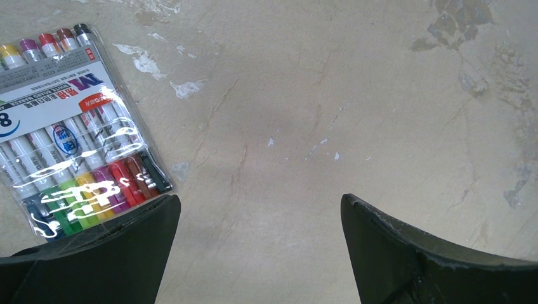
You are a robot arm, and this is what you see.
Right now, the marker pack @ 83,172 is 0.147m from the gripper tips.
